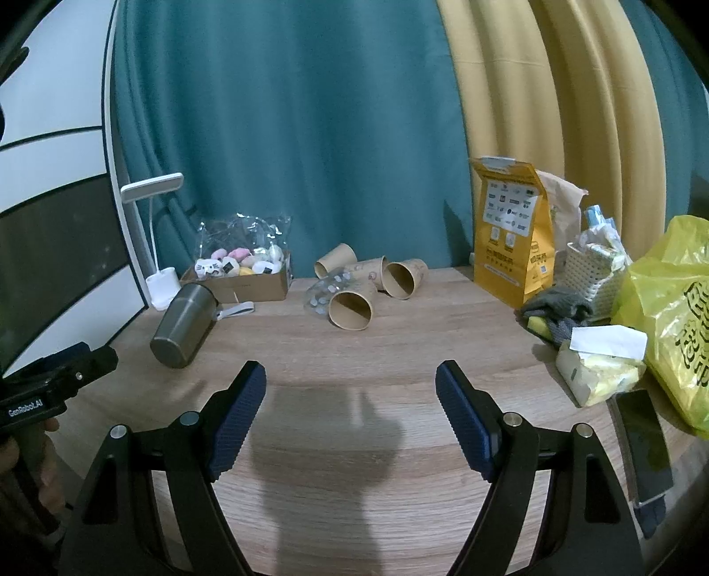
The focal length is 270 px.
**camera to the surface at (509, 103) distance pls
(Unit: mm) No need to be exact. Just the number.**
407

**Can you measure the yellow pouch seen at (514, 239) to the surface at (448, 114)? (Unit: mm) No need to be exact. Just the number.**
316

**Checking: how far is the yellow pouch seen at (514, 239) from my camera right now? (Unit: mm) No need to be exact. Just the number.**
395

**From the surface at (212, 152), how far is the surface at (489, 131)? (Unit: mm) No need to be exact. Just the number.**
629

